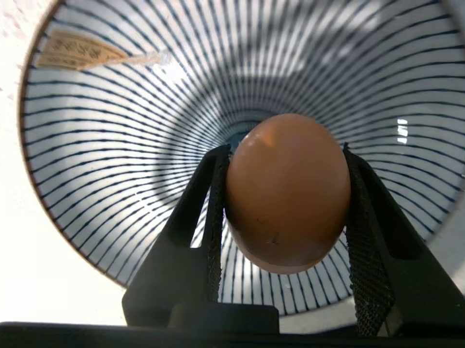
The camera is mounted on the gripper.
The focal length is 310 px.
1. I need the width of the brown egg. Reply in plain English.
0.042 m wide.
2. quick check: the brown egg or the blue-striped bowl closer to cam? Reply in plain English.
That would be the brown egg.
